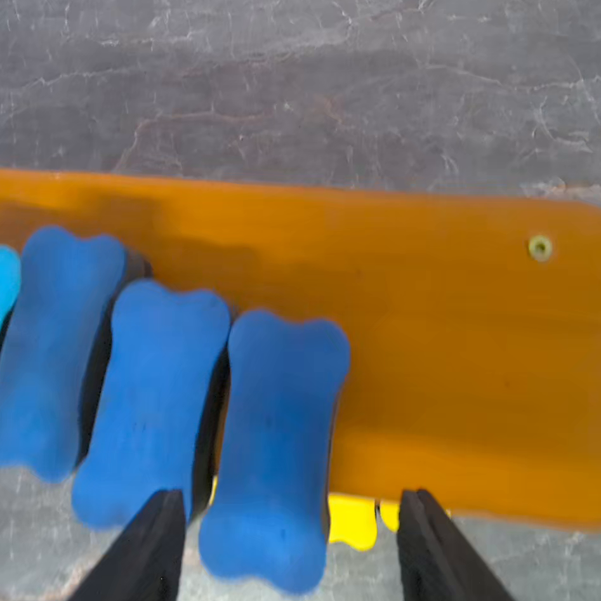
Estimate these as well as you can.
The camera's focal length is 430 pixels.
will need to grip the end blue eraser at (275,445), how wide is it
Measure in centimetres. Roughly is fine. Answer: 3
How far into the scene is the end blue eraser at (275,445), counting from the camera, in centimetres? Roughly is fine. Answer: 12
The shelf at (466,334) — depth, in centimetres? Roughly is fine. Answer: 14
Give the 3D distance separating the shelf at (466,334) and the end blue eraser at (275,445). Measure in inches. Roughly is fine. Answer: 3
